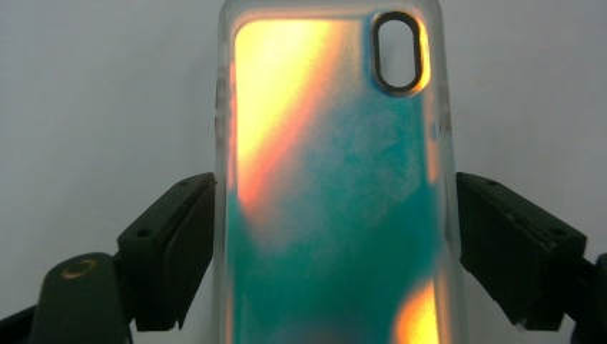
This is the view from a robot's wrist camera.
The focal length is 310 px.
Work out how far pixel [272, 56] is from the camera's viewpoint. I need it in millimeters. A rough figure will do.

89 mm

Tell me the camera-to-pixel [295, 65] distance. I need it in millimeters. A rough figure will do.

89 mm

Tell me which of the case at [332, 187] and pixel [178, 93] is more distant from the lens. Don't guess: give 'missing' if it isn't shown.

pixel [178, 93]

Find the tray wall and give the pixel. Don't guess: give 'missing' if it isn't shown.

missing

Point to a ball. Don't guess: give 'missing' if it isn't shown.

missing

